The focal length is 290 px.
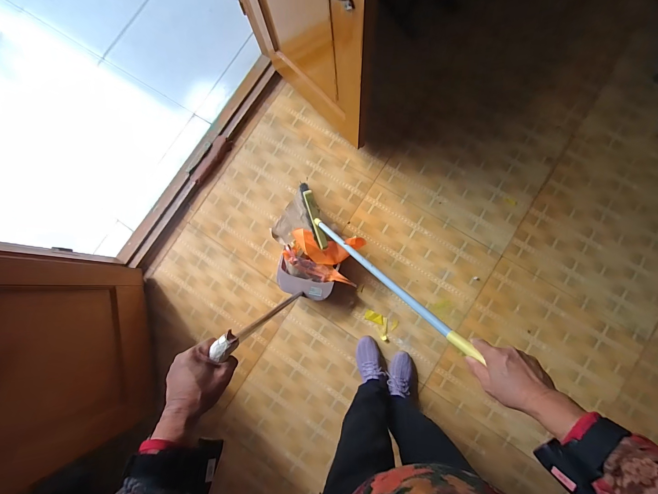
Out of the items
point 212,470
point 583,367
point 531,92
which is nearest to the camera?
point 212,470

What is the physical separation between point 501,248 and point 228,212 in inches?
47.91

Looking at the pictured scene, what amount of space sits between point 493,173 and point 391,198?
45.7 cm

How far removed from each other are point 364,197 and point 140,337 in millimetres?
1116

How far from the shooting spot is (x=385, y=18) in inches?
56.72

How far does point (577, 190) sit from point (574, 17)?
87.4 cm

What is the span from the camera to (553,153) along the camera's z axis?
1.27m

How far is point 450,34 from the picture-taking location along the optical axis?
1.46 m

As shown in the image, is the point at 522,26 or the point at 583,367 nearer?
the point at 583,367

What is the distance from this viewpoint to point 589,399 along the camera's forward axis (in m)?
1.17

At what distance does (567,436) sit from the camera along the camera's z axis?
12.99 inches

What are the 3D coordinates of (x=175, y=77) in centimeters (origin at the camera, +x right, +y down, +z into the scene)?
(-102.9, -113.5, 194.8)

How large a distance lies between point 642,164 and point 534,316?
2.818 ft

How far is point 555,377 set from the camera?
1.20 metres

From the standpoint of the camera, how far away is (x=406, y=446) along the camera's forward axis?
92.5 centimetres

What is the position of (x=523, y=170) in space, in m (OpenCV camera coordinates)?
(0.844, -0.332, 1.265)

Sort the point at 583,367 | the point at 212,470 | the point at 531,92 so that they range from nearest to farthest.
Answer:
the point at 212,470
the point at 583,367
the point at 531,92

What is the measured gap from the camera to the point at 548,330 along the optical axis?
119.6cm

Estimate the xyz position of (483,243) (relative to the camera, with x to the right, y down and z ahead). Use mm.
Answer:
(658, -16, 1242)

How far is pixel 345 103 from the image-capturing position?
1.08 metres

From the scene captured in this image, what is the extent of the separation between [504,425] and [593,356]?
0.45 metres

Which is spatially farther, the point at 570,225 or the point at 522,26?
the point at 522,26
